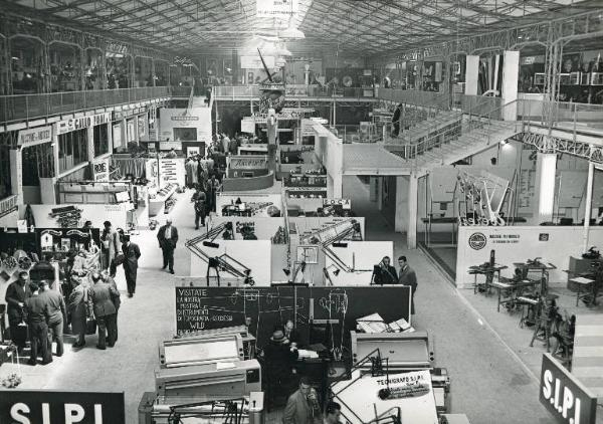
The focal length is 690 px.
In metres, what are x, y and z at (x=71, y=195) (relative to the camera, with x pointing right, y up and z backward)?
(-7.98, 0.58, -23.81)

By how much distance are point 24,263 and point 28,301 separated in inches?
102

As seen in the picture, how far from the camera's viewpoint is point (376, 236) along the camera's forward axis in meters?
22.8

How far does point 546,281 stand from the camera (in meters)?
16.0

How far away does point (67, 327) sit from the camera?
45.2ft

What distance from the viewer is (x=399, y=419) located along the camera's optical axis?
7.57 m

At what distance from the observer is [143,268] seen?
61.5 ft

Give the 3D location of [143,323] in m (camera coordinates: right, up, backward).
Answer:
(-3.33, -2.34, -14.41)

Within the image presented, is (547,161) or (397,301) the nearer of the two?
(397,301)

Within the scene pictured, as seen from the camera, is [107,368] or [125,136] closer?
[107,368]

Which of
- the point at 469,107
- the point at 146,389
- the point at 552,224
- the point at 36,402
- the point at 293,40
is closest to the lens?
the point at 36,402

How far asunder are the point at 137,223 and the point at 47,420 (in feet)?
65.2

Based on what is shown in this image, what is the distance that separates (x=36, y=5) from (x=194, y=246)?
1529cm

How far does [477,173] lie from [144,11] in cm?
1931

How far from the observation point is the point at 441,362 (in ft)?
40.5

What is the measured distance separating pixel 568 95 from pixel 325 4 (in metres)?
13.6

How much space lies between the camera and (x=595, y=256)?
1625 cm

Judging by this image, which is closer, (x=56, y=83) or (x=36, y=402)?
(x=36, y=402)

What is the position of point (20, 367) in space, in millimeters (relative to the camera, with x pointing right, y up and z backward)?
(-4922, -2721, -12008)

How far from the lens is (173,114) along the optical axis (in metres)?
39.9

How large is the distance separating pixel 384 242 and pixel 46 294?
694 centimetres

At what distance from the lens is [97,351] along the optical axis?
1280cm

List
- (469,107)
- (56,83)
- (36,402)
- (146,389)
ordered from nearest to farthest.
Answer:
(36,402)
(146,389)
(469,107)
(56,83)
